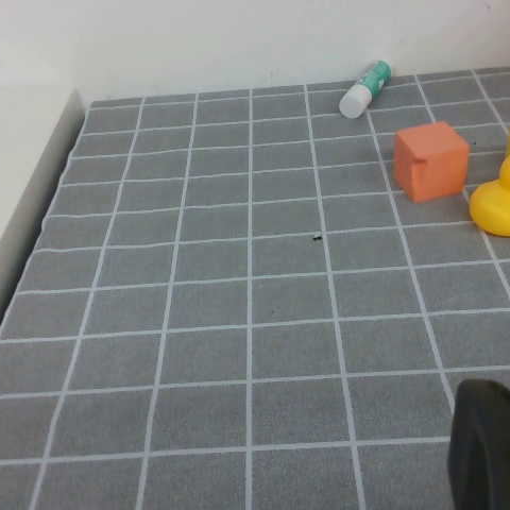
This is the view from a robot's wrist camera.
Trimming one side off the image so that the orange cube at x=430, y=153 stays in, which side goes, the left or right? Left.
If the photo is flipped horizontally, on which side of the yellow duck at x=508, y=206 would the orange cube at x=430, y=153 appear: left or right? Right.
